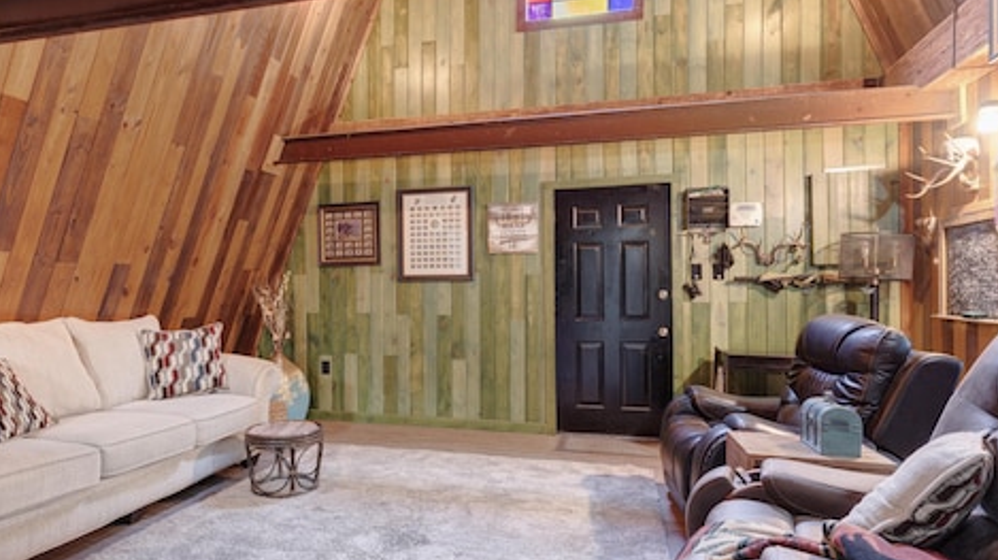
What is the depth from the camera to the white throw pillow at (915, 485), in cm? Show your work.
Opposite edges: (872, 534), (988, 432)
Real size across the view ≈ 35.7 cm
Size in the image = √((988 − 872)² + (534 − 432)²) = 154 px
Focal length ≈ 630 px
Distance from the camera = focal length × real size ÷ size in the image = 630 × 35.7 ÷ 154 = 146.0 cm
